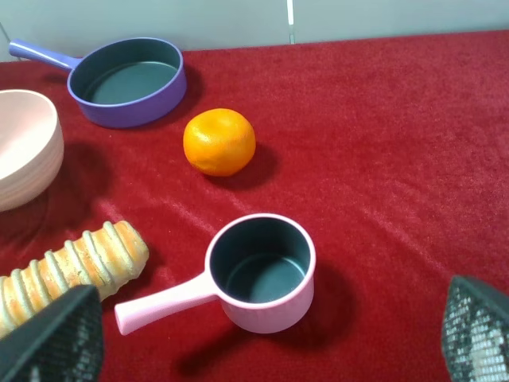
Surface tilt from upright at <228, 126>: 80 degrees
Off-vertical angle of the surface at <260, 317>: 6 degrees
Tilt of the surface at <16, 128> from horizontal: 63 degrees
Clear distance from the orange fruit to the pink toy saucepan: 87 millimetres
